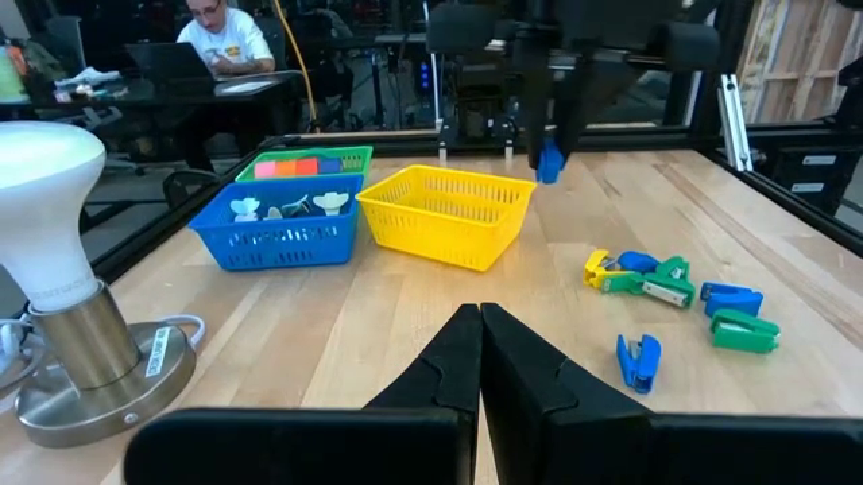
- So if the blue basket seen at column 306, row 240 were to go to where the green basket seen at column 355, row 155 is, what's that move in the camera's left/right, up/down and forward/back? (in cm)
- Right 1.3cm, up 11.7cm and forward 17.9cm.
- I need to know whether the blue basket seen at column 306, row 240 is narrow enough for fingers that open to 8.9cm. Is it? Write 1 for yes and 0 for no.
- 0
